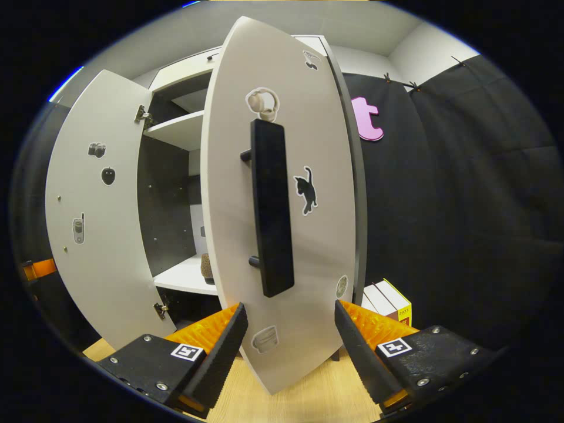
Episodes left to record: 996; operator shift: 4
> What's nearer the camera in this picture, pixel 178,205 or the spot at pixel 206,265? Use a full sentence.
Between pixel 178,205 and the spot at pixel 206,265, the one that comes first in depth is the spot at pixel 206,265.
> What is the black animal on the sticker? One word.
Cat
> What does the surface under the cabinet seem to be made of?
Light-coloured wood
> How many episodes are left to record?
996 episodes
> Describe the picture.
A fisheye view from a gripper shows a white cabinet with sticker-covered doors, one of them swung open, standing on a light wooden surface in front of dark curtains.
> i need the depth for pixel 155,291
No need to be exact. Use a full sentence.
Judging by eye, pixel 155,291 is 15 in from the camera.
